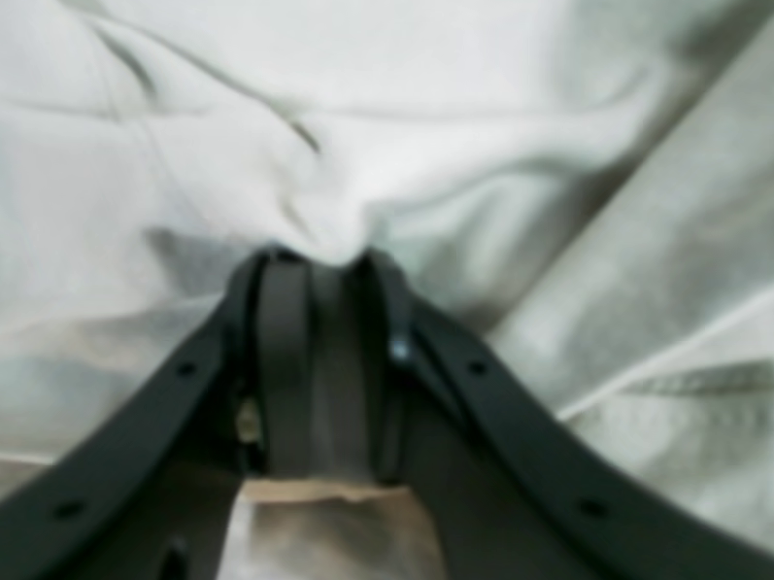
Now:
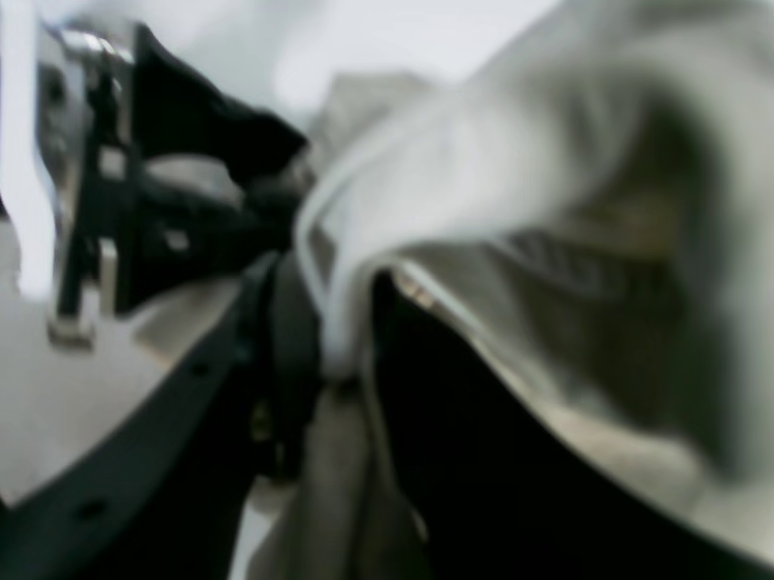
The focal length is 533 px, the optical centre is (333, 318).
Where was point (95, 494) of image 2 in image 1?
on the gripper
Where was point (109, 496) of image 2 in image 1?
on the gripper
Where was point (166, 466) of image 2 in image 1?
on the gripper
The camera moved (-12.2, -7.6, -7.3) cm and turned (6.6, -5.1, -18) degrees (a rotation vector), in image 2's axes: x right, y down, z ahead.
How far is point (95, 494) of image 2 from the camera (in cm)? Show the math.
In image 1: it moves with the camera, so can't triangulate
Estimated depth ≈ 6.0 cm
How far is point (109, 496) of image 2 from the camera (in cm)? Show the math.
In image 1: it moves with the camera, so can't triangulate
Estimated depth ≈ 6.0 cm
